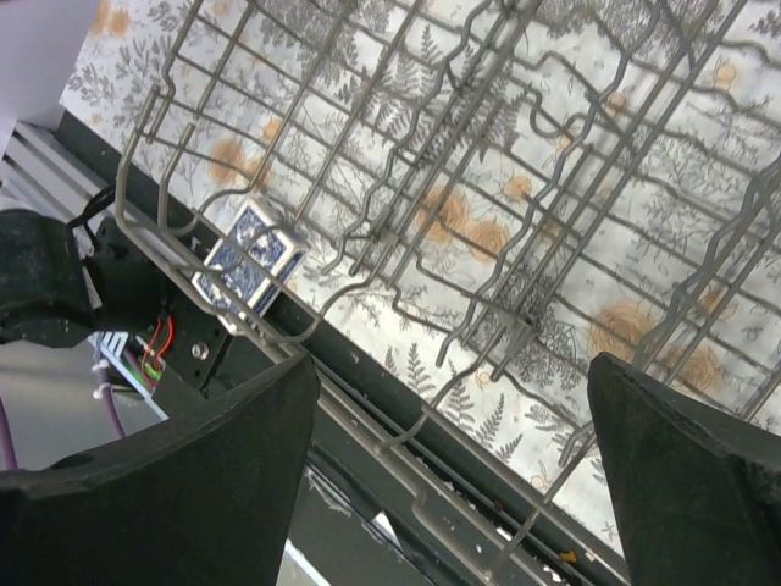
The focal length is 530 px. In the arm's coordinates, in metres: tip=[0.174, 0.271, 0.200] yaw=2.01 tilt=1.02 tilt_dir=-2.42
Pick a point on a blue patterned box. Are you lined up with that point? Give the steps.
Blue patterned box: at (271, 243)
Going straight down, the gripper lands at: (583, 353)
Offset right in the image ≈ -0.230 m
Offset up in the image ≈ 0.084 m
Image right, in the arm's axes = (cos(yaw), sin(yaw)) = (cos(2.01), sin(2.01)) = (-0.425, 0.905)
Image up, in the arm's axes = (-sin(yaw), cos(yaw)) = (-0.905, -0.425)
Move = offset right × image right + offset up × image up = -0.230 × (-0.425, 0.905) + 0.084 × (-0.905, -0.425) = (0.022, -0.244) m
Target = tip + move = (0.174, 0.271) + (0.022, -0.244) = (0.196, 0.027) m
Length of the move = √(0.022² + (-0.244)²) = 0.245 m
Lined up (within 0.02 m)? 0.245 ≥ 0.02, so no
